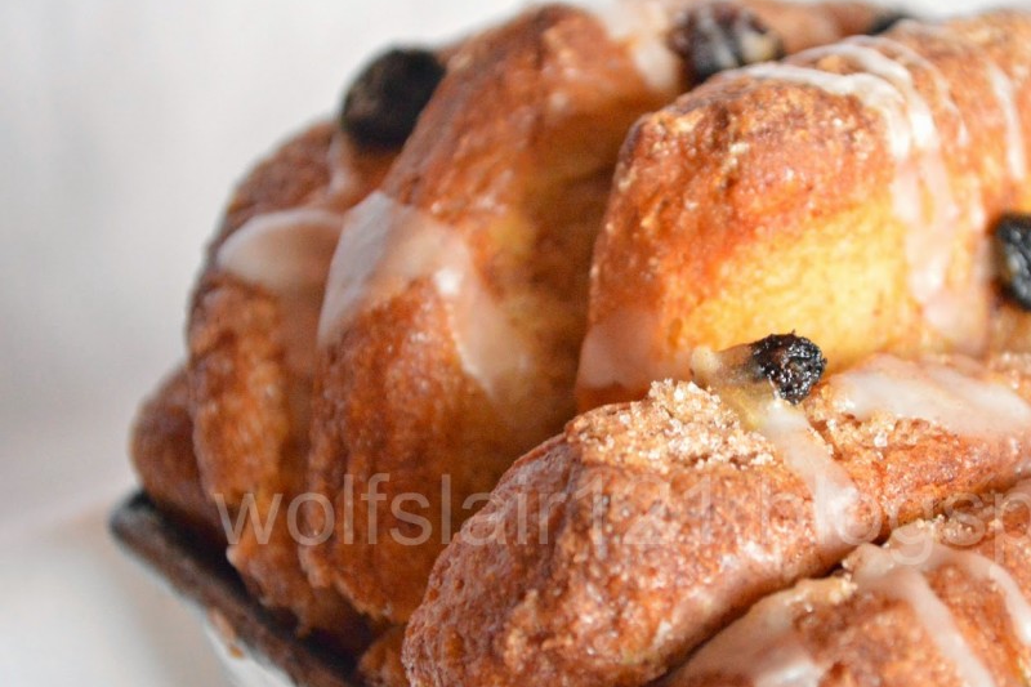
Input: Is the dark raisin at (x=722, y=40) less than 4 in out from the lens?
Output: No.
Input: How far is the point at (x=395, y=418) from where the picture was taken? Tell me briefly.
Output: Estimated at 7.9 in.
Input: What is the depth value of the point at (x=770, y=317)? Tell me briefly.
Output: About 7.6 in from the camera.
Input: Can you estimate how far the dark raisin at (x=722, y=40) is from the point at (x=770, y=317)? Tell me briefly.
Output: Roughly 1.6 in in a straight line.
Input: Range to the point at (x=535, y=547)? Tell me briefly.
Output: About 6.8 in from the camera.
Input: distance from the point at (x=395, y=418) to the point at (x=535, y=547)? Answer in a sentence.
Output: It comes to 1.4 in.
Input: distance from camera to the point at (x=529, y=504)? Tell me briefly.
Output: About 6.9 in from the camera.
